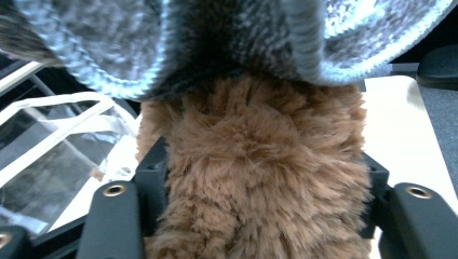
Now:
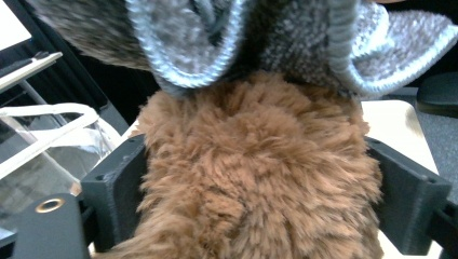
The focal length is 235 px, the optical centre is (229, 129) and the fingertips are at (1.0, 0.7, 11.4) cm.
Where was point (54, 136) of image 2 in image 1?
[73, 124]
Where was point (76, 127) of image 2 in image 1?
[92, 114]
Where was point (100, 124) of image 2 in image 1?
[116, 109]
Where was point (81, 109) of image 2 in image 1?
[97, 97]
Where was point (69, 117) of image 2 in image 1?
[86, 104]
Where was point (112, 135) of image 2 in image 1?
[128, 119]
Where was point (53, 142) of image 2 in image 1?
[72, 130]
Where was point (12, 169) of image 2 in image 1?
[37, 157]
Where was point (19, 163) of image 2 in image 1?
[43, 151]
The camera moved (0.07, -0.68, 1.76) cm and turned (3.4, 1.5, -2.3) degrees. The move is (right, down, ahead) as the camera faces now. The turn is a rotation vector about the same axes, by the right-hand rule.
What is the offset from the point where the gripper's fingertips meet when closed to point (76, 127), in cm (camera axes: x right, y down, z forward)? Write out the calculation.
In image 1: (92, 114)
Lens distortion: small
Corrected for the turn = (92, 114) rotated by (-3.4, -1.5, 2.3) degrees = (84, 122)
Disparity in x = 84 − 76 = 8 px, too small to triangulate
Estimated depth ≈ 22.5 cm
Right of the camera ≈ -14.8 cm
Down from the camera ≈ -0.2 cm
Offset = (right, down, depth) − fingertips = (-14.8, -0.2, 22.5) − (1.0, 0.7, 11.4) = (-15.8, -0.9, 11.1) cm
Between the fingers? no
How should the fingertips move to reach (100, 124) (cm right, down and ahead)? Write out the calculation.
In image 1: (116, 109)
Lens distortion: small
Corrected for the turn = (116, 109) rotated by (-3.4, -1.5, 2.3) degrees = (109, 118)
Disparity in x = 109 − 100 = 9 px, too small to triangulate
Estimated depth ≈ 23.7 cm
Right of the camera = (x − centre x) × depth / focal length = (100 − 229) × 23.7 / 235 = -13.0 cm
Down from the camera = (y − centre y) × depth / focal length = (124 − 129) × 23.7 / 235 = -0.5 cm
Offset = (right, down, depth) − fingertips = (-13.0, -0.5, 23.7) − (1.0, 0.7, 11.4) = (-14.0, -1.2, 12.3) cm
Between the fingers? no
